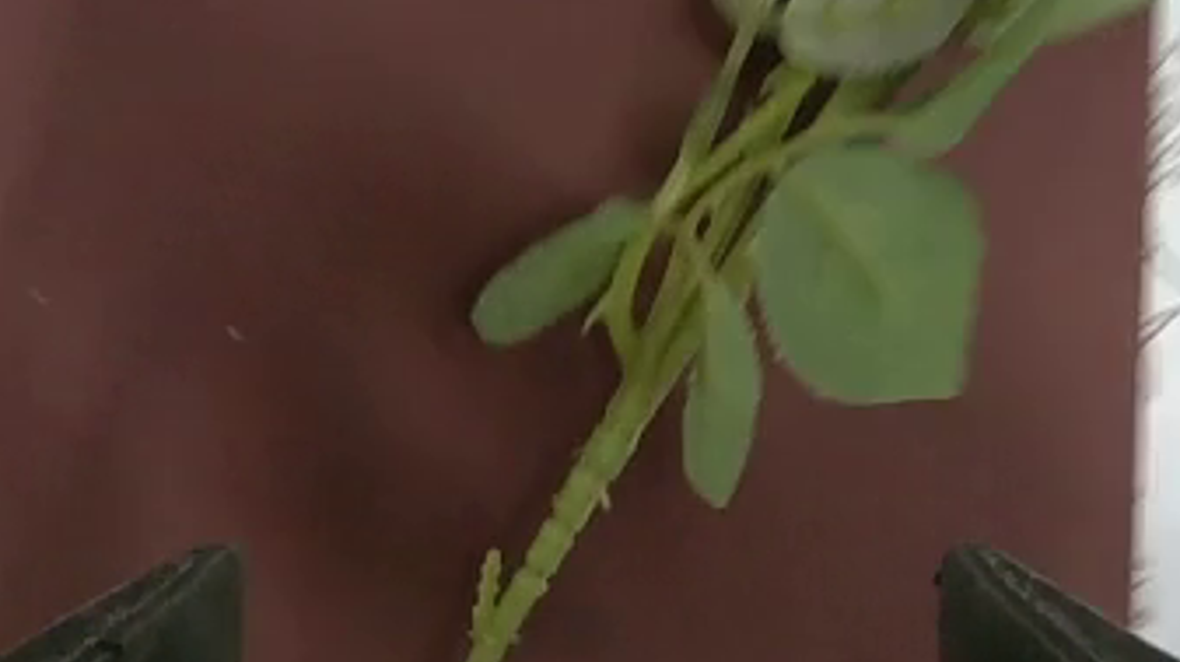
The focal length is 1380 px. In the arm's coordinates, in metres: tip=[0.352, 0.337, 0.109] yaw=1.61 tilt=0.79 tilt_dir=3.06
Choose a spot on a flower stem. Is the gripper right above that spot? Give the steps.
Flower stem: pixel (649, 383)
Where the gripper would land: (532, 465)
Gap right in the picture ≈ 0.018 m
Gap up in the picture ≈ 0.015 m
Picture right, in the arm's axes = (cos(yaw), sin(yaw)) = (cos(1.61), sin(1.61)) = (-0.039, 0.999)
Picture up, in the arm's axes = (-sin(yaw), cos(yaw)) = (-0.999, -0.039)
Move = gap right × picture right + gap up × picture up = 0.018 × (-0.039, 0.999) + 0.015 × (-0.999, -0.039) = (-0.016, 0.017) m
New position = tip + move = (0.352, 0.337) + (-0.016, 0.017) = (0.336, 0.354) m
Distance to move = √((-0.016)² + 0.017²) = 0.023 m
Lined up (within 0.02 m)? 0.023 ≥ 0.02, so no
